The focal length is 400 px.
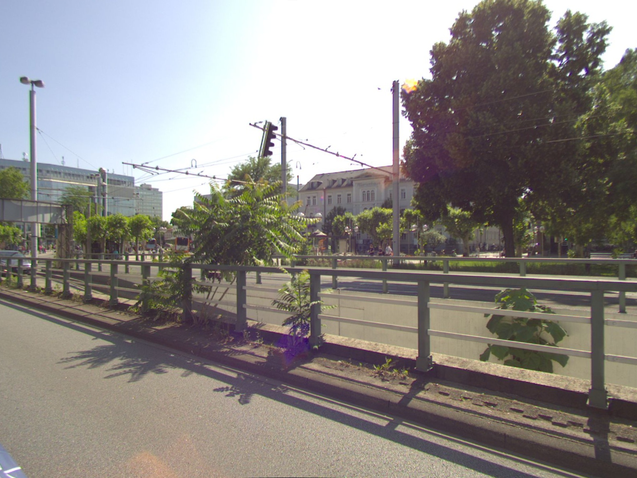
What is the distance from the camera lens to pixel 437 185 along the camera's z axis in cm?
2279

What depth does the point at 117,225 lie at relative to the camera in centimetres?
4151

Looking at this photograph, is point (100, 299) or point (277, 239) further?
point (100, 299)

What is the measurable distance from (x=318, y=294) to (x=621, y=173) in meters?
28.2

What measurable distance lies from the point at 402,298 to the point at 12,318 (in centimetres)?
824

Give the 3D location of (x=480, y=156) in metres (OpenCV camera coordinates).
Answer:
(7.82, -3.90, 19.78)

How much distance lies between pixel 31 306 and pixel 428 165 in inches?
853

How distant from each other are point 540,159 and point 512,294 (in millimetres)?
14045

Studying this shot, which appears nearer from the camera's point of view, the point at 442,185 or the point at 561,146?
the point at 561,146

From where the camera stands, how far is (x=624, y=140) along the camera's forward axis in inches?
786

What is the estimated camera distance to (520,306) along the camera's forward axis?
771 centimetres

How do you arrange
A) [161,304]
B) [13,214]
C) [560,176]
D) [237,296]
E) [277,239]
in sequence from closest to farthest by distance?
[277,239] → [237,296] → [161,304] → [560,176] → [13,214]

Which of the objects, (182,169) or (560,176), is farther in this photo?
(182,169)

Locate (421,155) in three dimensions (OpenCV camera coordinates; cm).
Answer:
(606, -479, 2379)

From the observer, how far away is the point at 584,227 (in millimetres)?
39083

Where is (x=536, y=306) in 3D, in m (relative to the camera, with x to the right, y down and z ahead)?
(3.68, 1.12, 6.97)

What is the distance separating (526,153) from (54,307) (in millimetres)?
19389

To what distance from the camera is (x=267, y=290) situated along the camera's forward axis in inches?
468

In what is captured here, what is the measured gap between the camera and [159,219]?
155 feet

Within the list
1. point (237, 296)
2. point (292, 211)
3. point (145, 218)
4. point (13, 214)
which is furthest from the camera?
point (145, 218)

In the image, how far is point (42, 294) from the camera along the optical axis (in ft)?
35.3

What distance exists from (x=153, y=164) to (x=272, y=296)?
11.9 metres

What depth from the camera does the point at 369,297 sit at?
9683 millimetres
